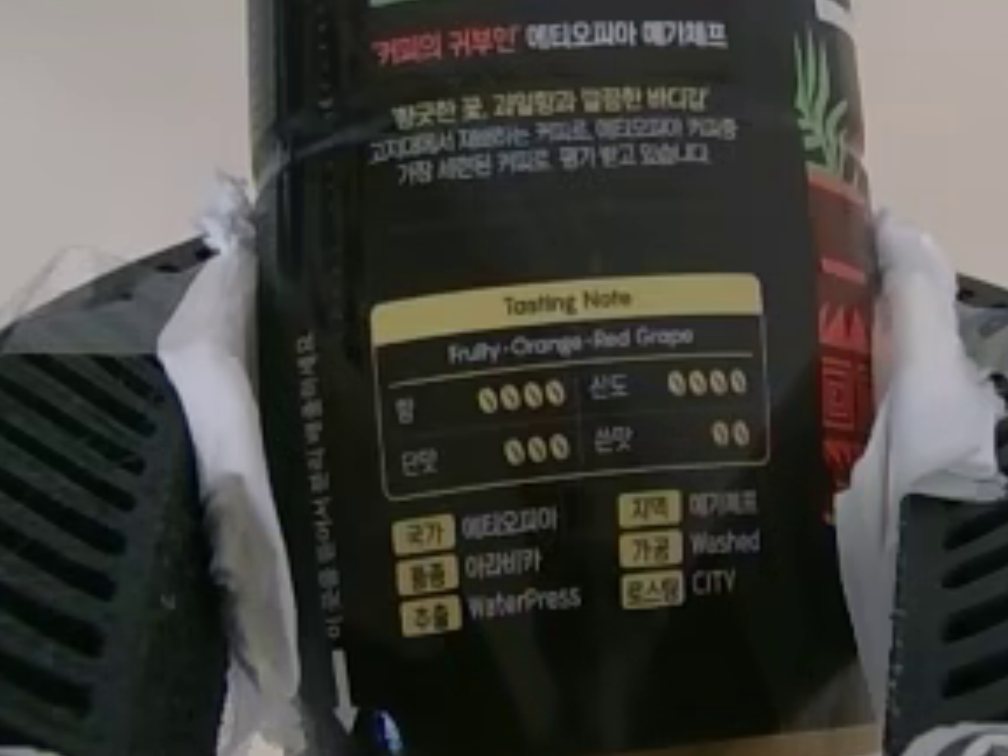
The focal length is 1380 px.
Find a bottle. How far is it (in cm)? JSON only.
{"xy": [572, 267], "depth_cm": 10.4}
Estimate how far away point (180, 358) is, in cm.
10.0
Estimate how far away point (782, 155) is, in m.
0.110
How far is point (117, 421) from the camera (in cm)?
9.6
